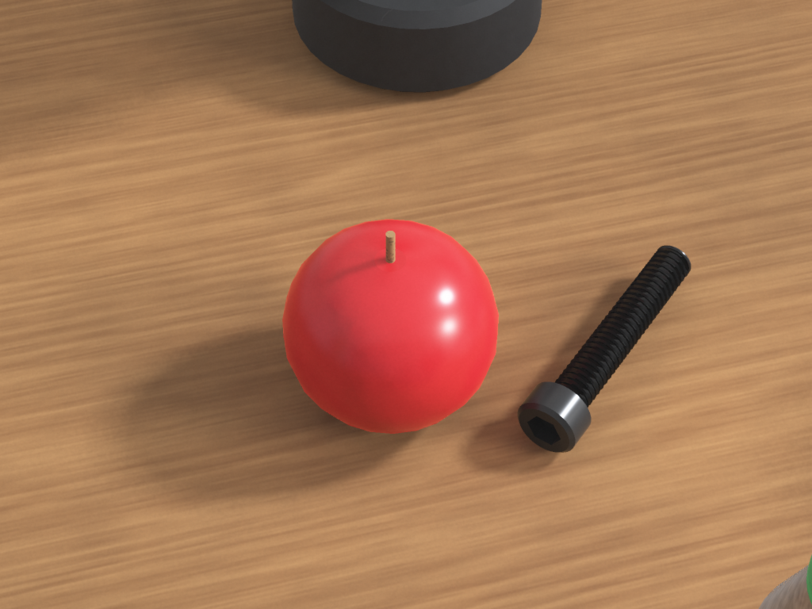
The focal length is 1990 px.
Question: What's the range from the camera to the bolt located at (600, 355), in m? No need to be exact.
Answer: 0.56 metres.

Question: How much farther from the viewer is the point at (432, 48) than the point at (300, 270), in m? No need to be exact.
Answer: 0.08 metres.

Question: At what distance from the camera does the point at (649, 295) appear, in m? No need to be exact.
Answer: 0.57 metres.

